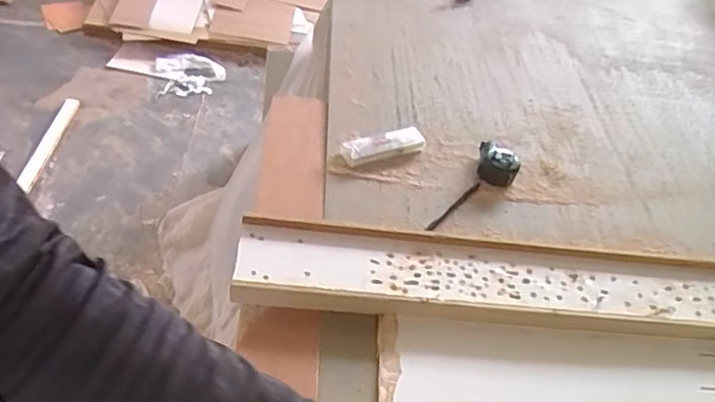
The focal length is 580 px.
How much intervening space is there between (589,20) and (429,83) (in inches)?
15.89

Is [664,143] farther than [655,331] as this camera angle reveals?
Yes

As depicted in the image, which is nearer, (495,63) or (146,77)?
(495,63)

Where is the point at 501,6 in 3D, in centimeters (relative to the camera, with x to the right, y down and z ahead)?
(27.7, -37.4, 112.2)

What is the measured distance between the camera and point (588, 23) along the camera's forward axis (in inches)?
44.73

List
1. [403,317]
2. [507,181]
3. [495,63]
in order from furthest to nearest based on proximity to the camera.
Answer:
[495,63] → [507,181] → [403,317]

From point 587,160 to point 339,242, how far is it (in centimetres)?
42.4

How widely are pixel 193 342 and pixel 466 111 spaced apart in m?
0.682

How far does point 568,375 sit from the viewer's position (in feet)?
2.042

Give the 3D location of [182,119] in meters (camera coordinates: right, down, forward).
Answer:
(-0.603, -0.279, 1.979)

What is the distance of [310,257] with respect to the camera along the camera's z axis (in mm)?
674

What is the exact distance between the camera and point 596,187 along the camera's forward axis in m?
0.837

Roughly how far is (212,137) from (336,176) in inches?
49.19

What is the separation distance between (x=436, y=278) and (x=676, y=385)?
0.282 m

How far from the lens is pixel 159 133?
1.928 meters

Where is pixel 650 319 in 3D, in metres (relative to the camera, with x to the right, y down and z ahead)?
(0.341, 0.138, 0.675)

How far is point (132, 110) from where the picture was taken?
1.975 meters

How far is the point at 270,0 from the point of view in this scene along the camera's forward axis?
2.298 m

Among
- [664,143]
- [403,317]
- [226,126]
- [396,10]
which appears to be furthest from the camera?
[226,126]

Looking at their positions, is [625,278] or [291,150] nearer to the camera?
[625,278]

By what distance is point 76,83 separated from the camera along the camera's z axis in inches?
79.82

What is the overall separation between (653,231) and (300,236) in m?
0.483

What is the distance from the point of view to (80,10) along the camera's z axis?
2.303 m
